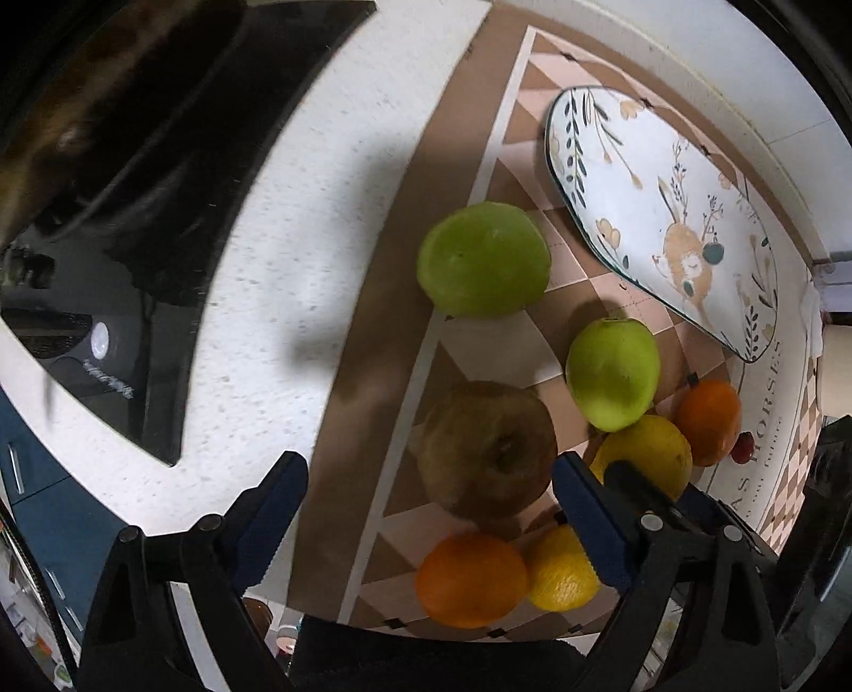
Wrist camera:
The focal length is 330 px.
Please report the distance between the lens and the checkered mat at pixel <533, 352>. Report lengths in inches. Maybe 7.1in.
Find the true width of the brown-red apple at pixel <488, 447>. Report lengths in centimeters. Something like 6.3cm.
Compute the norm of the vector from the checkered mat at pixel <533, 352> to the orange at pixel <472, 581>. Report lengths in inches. I'd say 5.1in.
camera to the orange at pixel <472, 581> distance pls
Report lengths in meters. 0.141m from the camera.
